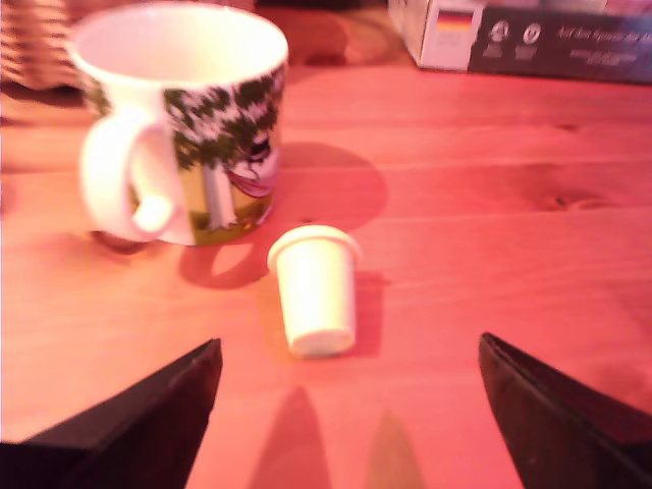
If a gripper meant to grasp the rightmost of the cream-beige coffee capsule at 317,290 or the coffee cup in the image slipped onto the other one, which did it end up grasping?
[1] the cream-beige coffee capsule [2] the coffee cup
[2]
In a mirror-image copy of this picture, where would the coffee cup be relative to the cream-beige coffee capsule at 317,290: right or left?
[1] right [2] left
[1]
